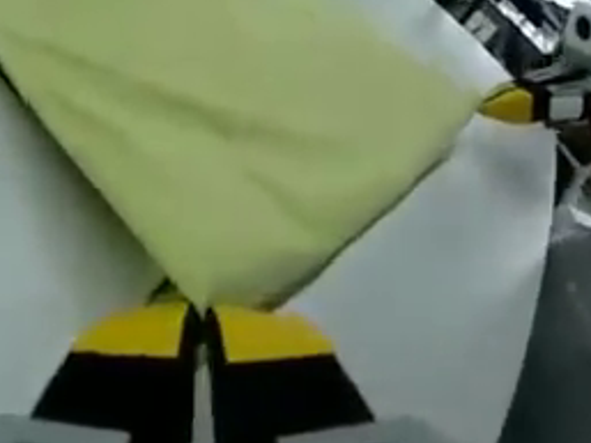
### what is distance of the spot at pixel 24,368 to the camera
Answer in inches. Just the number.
4.4

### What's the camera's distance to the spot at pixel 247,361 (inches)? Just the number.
3.9

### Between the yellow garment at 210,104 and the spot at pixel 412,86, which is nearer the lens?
yellow garment at 210,104

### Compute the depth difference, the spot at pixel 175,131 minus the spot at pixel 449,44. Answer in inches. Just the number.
-18.2

